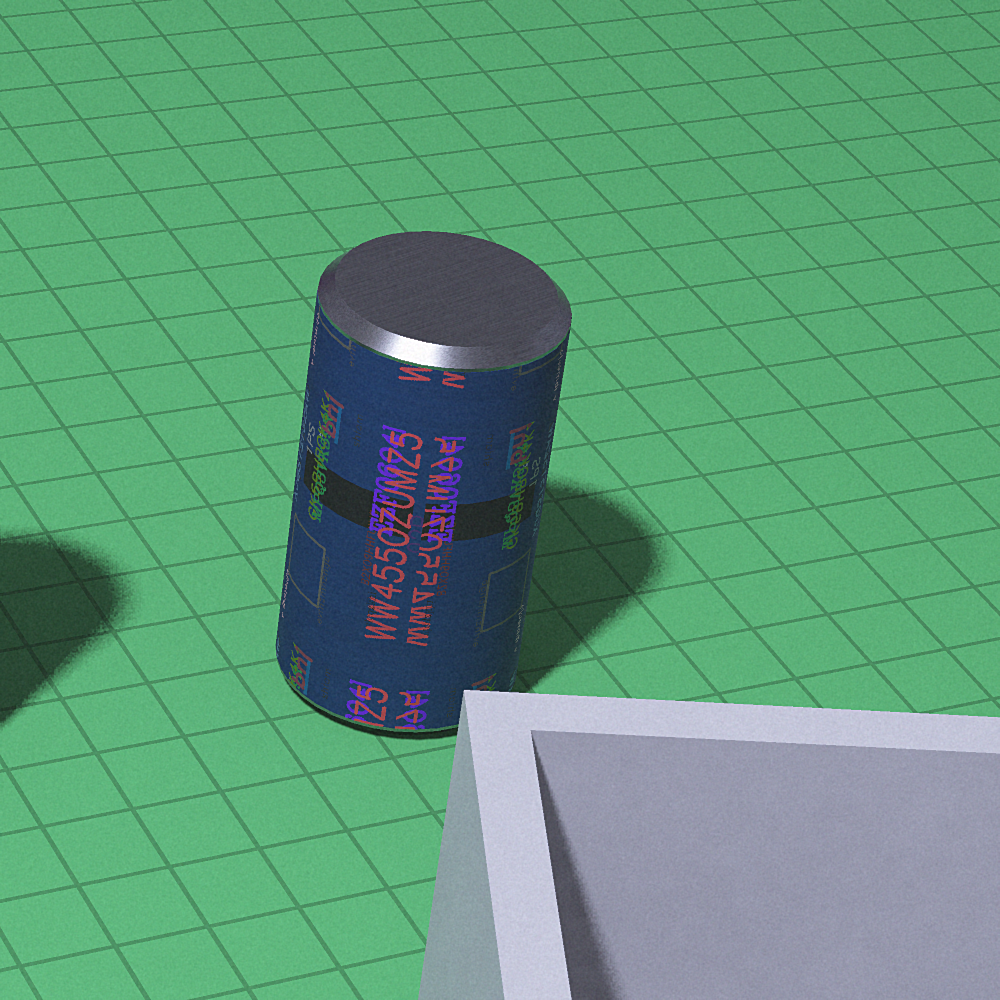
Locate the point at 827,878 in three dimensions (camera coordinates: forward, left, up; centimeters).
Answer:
(86.7, -6.8, -7.8)

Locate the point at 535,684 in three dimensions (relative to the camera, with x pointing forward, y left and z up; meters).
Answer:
(1.147, -0.010, -0.051)

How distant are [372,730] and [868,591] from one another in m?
0.169

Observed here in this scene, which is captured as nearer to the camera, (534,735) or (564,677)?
(534,735)

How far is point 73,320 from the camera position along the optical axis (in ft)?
4.187

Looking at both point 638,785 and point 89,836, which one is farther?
point 89,836

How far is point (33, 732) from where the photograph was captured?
1100 millimetres

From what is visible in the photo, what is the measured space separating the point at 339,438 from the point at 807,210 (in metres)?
0.358

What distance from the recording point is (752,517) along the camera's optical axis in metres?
1.231

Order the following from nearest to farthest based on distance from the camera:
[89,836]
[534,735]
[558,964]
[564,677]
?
[558,964], [534,735], [89,836], [564,677]

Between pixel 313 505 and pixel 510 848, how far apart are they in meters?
0.299

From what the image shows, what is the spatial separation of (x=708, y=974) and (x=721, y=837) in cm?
3.6

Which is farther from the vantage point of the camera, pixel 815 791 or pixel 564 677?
pixel 564 677

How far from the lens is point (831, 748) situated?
848 mm

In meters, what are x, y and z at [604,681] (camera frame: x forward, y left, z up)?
(1.152, -0.029, -0.050)

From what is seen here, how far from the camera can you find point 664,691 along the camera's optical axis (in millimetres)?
1152

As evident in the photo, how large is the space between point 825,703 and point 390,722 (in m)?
0.127

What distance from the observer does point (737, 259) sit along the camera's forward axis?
1360 millimetres

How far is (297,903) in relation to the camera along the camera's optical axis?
41.51 inches

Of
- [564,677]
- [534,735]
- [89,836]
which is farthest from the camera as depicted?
[564,677]

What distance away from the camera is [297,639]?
1.116 m

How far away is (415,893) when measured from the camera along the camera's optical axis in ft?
3.490

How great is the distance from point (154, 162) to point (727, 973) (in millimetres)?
553
